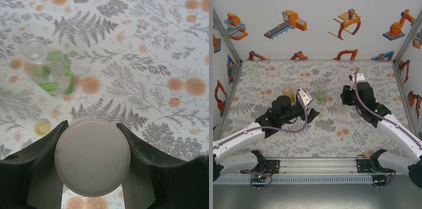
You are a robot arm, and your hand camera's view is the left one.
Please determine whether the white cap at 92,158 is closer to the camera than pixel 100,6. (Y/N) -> Y
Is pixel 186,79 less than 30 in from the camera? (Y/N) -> Y
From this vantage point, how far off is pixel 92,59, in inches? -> about 15 in
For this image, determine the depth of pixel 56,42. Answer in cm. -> about 40 cm
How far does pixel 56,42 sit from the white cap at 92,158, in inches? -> about 15 in
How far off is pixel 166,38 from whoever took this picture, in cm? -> about 39 cm
